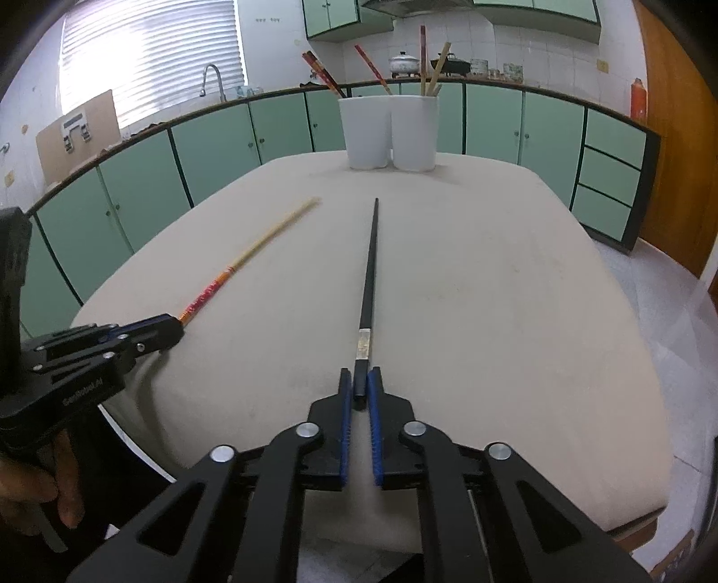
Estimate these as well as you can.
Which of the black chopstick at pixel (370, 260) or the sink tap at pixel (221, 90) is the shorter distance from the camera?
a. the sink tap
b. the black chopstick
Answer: b
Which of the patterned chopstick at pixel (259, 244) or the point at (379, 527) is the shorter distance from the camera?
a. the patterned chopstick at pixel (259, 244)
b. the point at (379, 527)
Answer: b
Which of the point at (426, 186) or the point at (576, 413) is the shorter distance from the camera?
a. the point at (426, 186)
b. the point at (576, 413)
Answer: b
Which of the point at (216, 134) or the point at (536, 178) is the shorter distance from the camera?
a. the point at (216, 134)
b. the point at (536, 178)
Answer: b
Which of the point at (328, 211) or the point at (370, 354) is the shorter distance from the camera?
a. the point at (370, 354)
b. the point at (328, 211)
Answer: a
